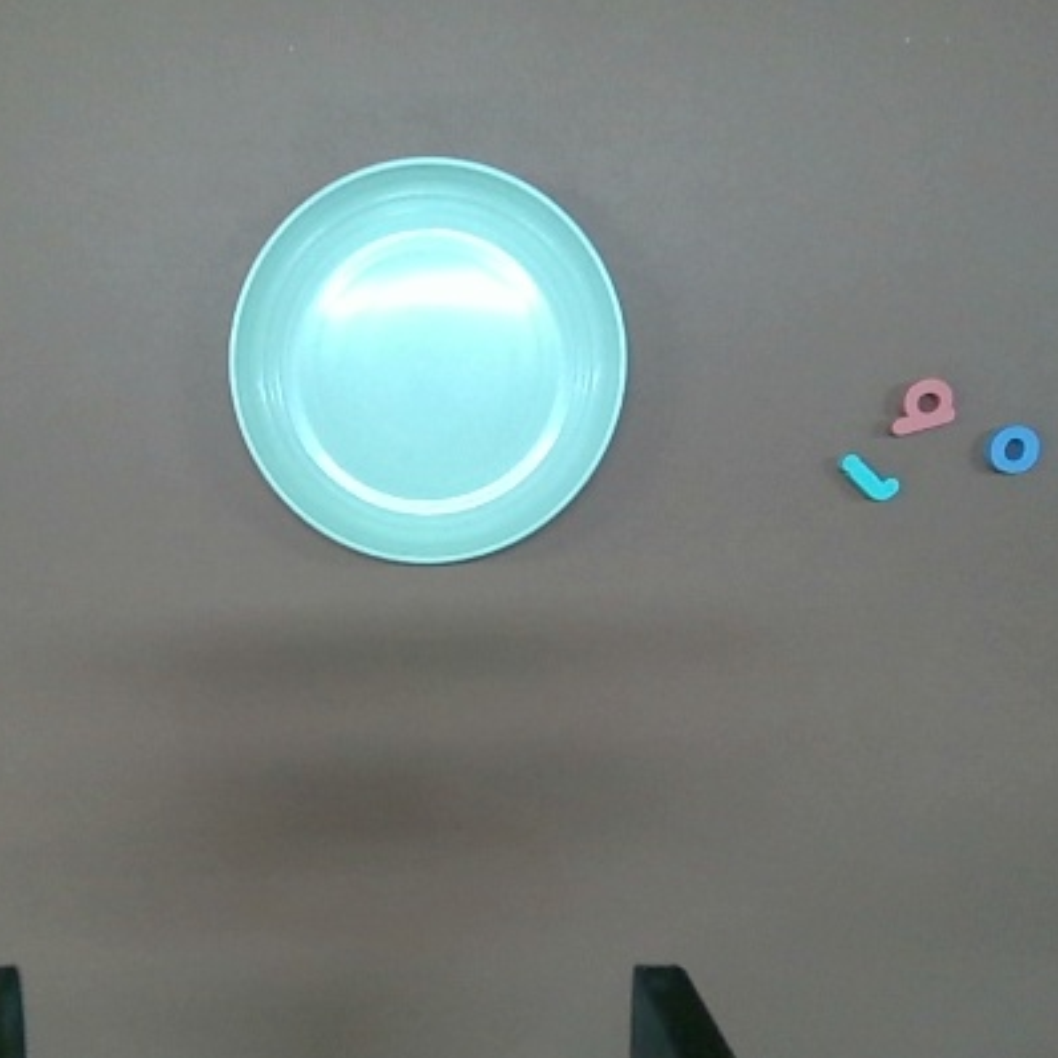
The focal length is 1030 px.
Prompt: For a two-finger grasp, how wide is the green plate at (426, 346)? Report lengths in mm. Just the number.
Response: 196

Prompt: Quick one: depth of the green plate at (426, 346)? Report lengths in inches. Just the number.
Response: 20.8

